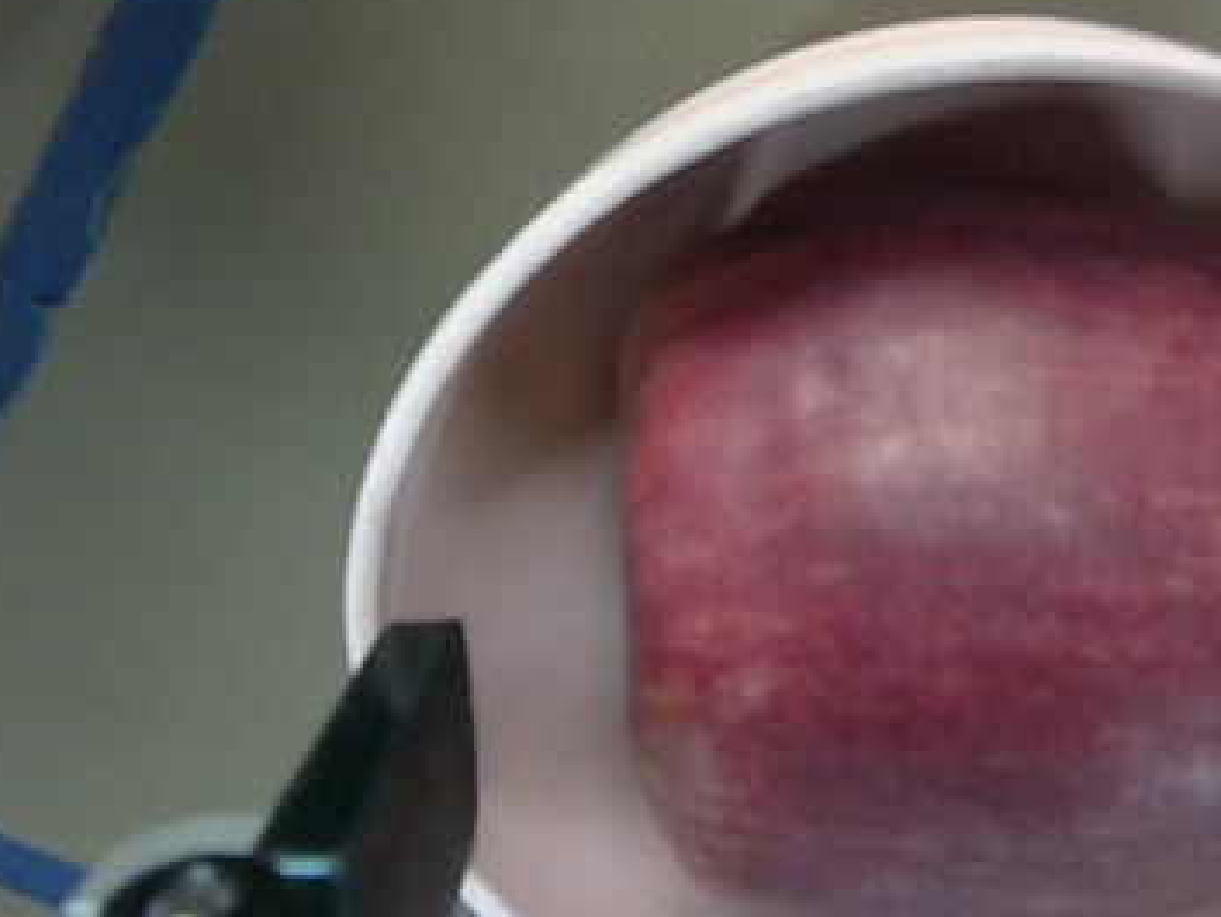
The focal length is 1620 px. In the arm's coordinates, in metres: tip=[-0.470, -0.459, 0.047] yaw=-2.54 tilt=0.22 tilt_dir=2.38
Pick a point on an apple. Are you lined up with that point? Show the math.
Apple: pixel (987, 513)
Going straight down, the gripper lands at: (950, 667)
Error right in the picture: about 0.001 m
Error up in the picture: about 0.028 m
Picture right, in the arm's axes = (cos(yaw), sin(yaw)) = (cos(-2.54), sin(-2.54)) = (-0.824, -0.566)
Picture up, in the arm's axes = (-sin(yaw), cos(yaw)) = (0.566, -0.824)
Move = error right * picture right + error up * picture up = 0.001 * (-0.824, -0.566) + 0.028 * (0.566, -0.824) = (0.015, -0.024) m
New position = tip + move = (-0.470, -0.459) + (0.015, -0.024) = (-0.455, -0.483) m
Length of the move = sqrt(0.015^2 + (-0.024)^2) = 0.028 m
Lined up (within 0.02 m)? 0.028 >= 0.02, so no
